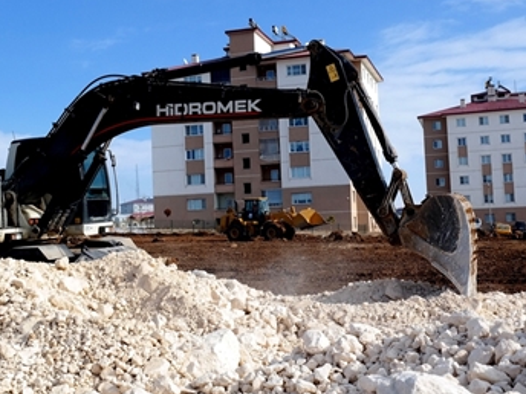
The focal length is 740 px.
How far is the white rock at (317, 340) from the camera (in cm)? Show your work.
Opposite edges: (301, 341), (330, 341)
Actual size ≈ 23.2 cm
Size in the image = 330 − 301 = 29 px
Depth = focal length × actual size ÷ size in the image = 740 × 23.2 ÷ 29 = 592.0 cm
